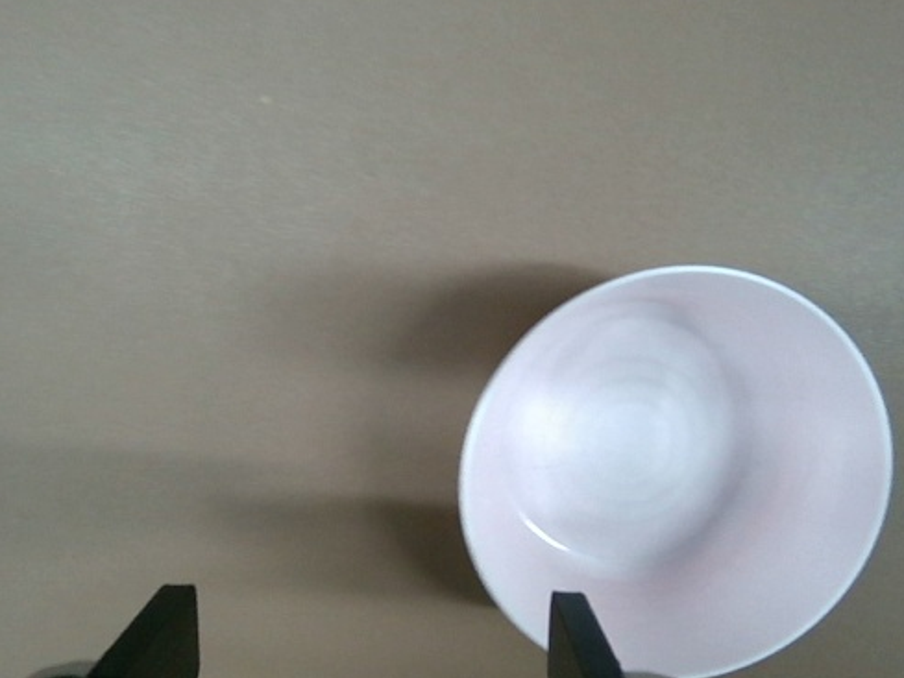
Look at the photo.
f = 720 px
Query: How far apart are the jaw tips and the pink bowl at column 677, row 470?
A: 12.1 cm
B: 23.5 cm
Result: A: 12.1 cm
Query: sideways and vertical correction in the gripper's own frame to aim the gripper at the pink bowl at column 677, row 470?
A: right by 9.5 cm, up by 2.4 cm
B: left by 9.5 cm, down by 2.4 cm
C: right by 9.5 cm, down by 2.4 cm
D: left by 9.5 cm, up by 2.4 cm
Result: A: right by 9.5 cm, up by 2.4 cm
